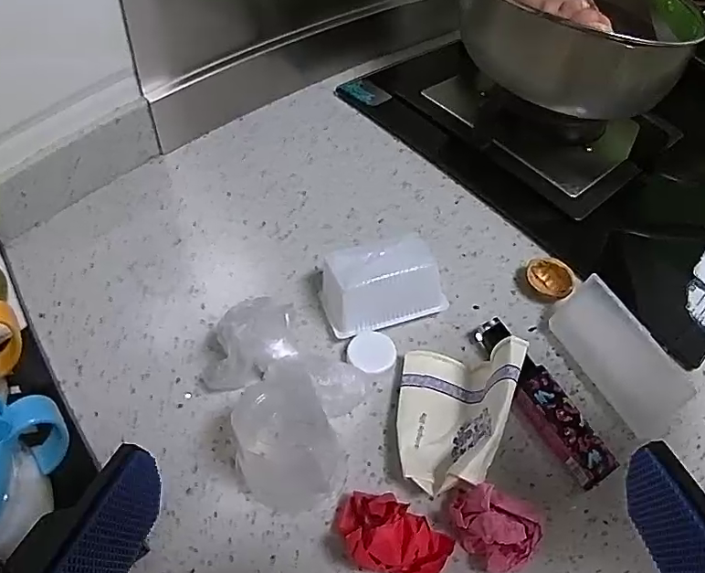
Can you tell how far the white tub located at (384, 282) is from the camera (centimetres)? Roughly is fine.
35 centimetres.
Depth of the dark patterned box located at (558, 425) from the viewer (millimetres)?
It's 315 millimetres away.
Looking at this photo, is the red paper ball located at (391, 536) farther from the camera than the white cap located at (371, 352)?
Nope.
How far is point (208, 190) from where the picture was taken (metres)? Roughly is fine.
The depth is 0.46 metres.
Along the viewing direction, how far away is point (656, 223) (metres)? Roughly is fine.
Depth: 0.44 metres.
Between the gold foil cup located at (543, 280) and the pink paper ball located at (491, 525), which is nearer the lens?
The pink paper ball sits closer.
